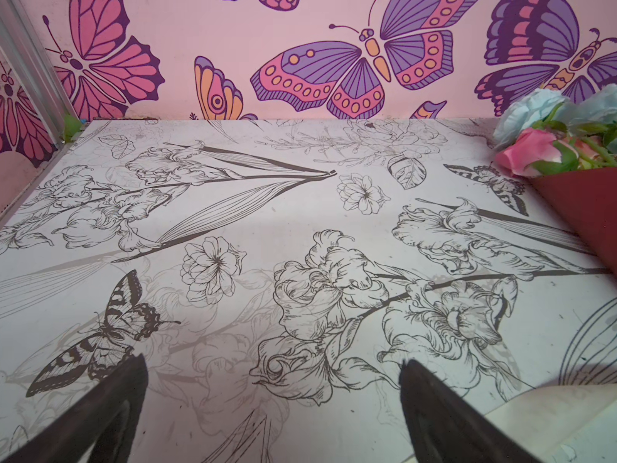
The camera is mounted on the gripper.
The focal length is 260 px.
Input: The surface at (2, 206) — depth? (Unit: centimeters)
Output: 26.9 cm.
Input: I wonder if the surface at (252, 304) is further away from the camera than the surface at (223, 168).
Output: No.
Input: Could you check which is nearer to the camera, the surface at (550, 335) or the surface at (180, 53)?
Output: The surface at (550, 335).
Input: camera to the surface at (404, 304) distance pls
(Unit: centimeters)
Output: 21.6 cm.
